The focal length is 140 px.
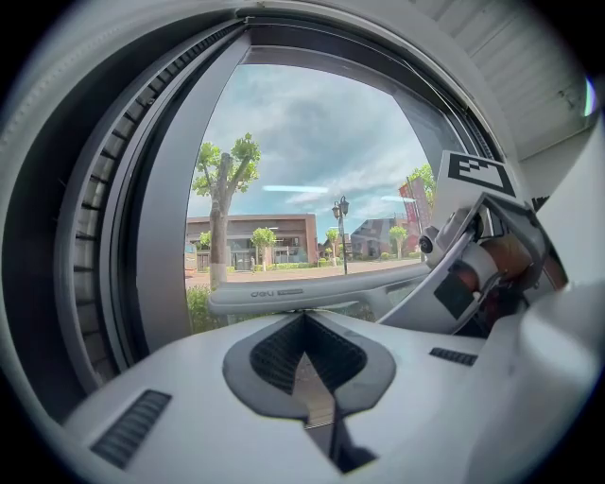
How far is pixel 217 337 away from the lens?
0.06 m

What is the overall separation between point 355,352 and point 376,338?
13 millimetres

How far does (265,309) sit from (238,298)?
0.073 feet

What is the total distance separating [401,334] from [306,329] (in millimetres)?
65

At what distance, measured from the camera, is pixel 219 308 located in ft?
0.31

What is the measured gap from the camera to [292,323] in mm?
90

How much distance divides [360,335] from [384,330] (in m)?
0.01

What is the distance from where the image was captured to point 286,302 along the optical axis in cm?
10.4

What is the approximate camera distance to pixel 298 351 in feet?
0.31

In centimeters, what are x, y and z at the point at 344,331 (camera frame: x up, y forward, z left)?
(-5.0, 7.0, -2.3)

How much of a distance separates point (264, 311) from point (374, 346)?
7.8cm

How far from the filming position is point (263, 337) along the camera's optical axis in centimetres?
6.8

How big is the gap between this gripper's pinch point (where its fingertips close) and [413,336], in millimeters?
75

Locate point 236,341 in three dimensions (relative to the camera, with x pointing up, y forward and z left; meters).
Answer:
(-0.052, 0.061, 0.033)

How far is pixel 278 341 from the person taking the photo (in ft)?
0.24

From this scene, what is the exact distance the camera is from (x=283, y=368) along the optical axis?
0.07m

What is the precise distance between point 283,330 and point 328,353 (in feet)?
0.10

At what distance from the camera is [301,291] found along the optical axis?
4.27 inches

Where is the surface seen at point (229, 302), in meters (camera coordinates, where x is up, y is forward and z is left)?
(-0.046, 0.098, 0.055)

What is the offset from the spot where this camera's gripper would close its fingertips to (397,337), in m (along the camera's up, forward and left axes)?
(0.004, -0.053, -0.041)
